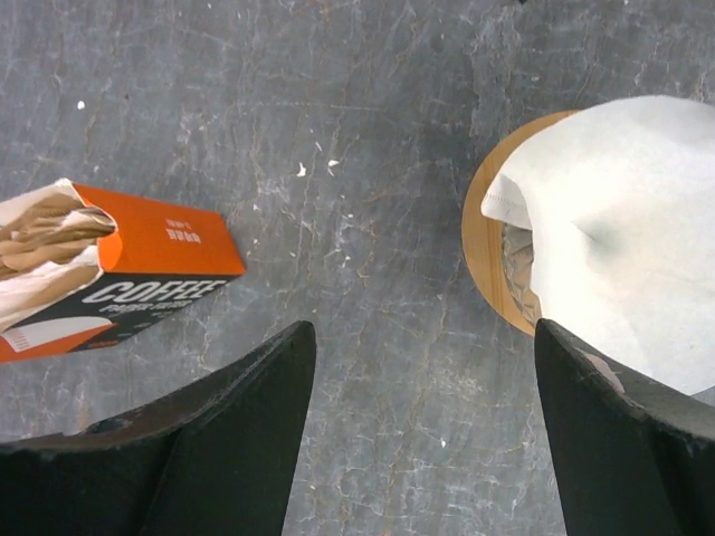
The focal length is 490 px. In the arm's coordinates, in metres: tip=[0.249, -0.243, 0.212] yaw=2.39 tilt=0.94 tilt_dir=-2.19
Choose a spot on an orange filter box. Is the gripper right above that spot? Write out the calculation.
Orange filter box: pixel (80, 259)
Going straight down, the gripper lands at: (474, 307)
Error right in the image ≈ -0.191 m
Error up in the image ≈ 0.030 m
Image right, in the arm's axes = (cos(yaw), sin(yaw)) = (cos(2.39), sin(2.39)) = (-0.731, 0.683)
Image up, in the arm's axes = (-sin(yaw), cos(yaw)) = (-0.683, -0.731)
Move = error right × image right + error up × image up = -0.191 × (-0.731, 0.683) + 0.030 × (-0.683, -0.731) = (0.119, -0.152) m
New position = tip + move = (0.249, -0.243) + (0.119, -0.152) = (0.368, -0.395) m
Length of the move = √(0.119² + (-0.152)²) = 0.193 m
Lined up (within 0.02 m)? 0.193 ≥ 0.02, so no
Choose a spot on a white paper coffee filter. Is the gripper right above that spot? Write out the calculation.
White paper coffee filter: pixel (652, 300)
Going straight down, the gripper lands at: (474, 307)
Error right in the image ≈ 0.082 m
Error up in the image ≈ 0.007 m
Image right, in the arm's axes = (cos(yaw), sin(yaw)) = (cos(2.39), sin(2.39)) = (-0.731, 0.683)
Image up, in the arm's axes = (-sin(yaw), cos(yaw)) = (-0.683, -0.731)
Move = error right × image right + error up × image up = 0.082 × (-0.731, 0.683) + 0.007 × (-0.683, -0.731) = (-0.065, 0.051) m
New position = tip + move = (0.249, -0.243) + (-0.065, 0.051) = (0.184, -0.192) m
Length of the move = √((-0.065)² + 0.051²) = 0.083 m
Lined up (within 0.02 m)? 0.083 ≥ 0.02, so no
